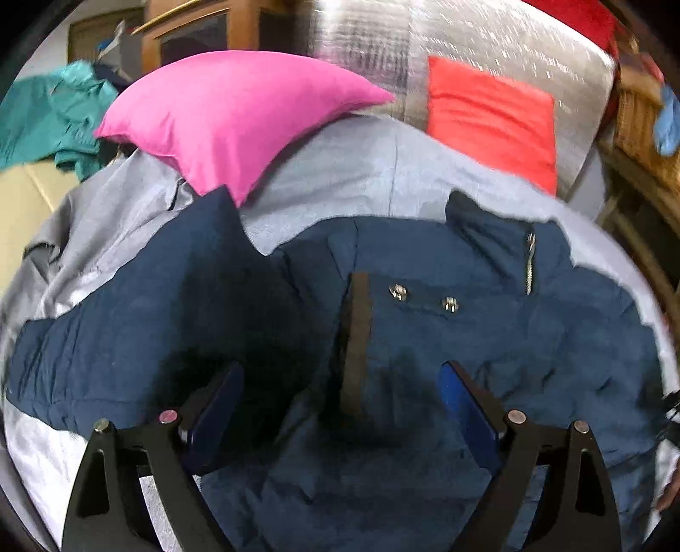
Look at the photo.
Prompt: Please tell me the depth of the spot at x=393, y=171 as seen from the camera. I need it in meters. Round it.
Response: 0.35 meters

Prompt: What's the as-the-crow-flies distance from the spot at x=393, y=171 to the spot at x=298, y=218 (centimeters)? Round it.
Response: 17 centimeters

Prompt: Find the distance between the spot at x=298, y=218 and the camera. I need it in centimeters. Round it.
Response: 28 centimeters

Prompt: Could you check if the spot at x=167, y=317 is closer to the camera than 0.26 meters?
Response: yes

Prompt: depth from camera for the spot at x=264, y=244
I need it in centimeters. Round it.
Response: 26 centimeters

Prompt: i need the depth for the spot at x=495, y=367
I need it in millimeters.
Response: 164 millimeters

